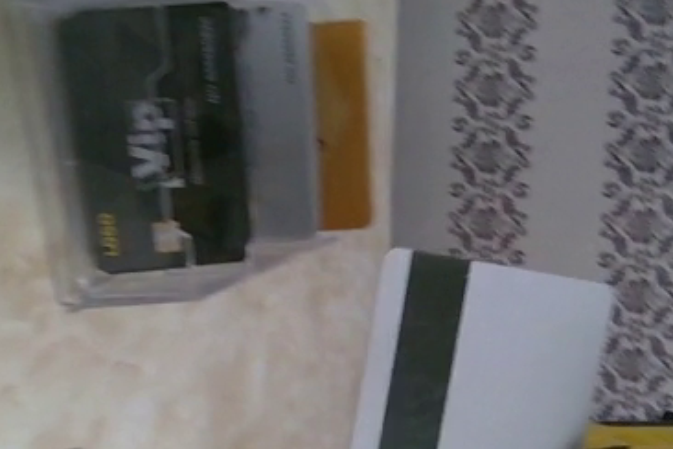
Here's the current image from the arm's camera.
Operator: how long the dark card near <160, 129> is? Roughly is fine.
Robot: It comes to about 0.09 m.
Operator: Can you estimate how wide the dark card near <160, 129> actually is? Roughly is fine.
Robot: I'd estimate 0.06 m.
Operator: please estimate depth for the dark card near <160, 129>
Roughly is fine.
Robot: It's 0.25 m away.
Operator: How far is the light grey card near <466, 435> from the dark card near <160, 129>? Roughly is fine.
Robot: Looks like 0.16 m.
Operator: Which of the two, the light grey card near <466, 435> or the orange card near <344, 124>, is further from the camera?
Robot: I think the orange card.
